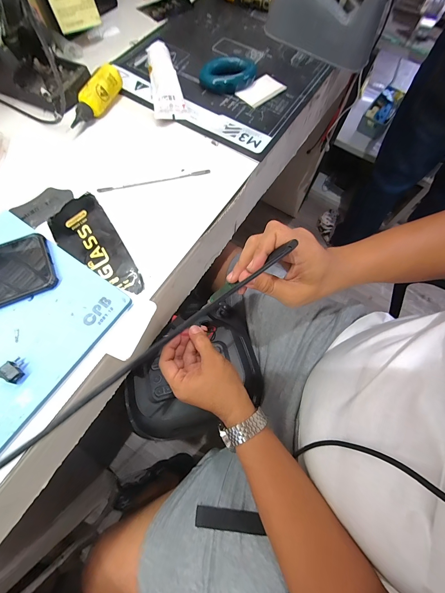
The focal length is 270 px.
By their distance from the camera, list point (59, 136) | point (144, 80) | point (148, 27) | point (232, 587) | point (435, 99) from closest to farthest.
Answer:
point (232, 587), point (59, 136), point (144, 80), point (148, 27), point (435, 99)

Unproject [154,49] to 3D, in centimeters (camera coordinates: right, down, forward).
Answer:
(-11.3, -40.7, 43.7)

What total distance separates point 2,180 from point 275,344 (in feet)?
1.629

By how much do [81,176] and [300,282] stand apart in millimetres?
342

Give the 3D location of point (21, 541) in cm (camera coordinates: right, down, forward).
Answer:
(-40.1, 48.9, 52.8)

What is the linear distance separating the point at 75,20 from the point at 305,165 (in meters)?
0.801

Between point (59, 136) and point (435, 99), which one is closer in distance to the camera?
point (59, 136)

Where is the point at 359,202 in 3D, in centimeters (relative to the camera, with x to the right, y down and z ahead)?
(50.2, -34.7, 97.6)

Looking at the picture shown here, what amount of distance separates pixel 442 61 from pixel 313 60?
1.004ft

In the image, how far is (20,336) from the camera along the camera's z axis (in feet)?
0.956

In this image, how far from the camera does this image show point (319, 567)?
264 mm

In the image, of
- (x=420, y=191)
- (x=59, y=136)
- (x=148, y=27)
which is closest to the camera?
(x=59, y=136)

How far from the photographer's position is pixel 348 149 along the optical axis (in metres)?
1.127

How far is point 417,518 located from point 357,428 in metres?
0.079

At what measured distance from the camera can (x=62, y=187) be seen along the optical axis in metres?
0.378

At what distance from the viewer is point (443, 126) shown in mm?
626

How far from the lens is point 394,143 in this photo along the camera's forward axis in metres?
0.743

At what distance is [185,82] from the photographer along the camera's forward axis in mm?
462

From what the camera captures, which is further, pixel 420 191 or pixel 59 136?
pixel 420 191

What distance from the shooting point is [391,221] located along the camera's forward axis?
1246 millimetres

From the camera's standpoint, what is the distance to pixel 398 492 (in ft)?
0.791

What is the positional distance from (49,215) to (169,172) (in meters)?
0.176

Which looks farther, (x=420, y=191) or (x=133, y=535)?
(x=420, y=191)
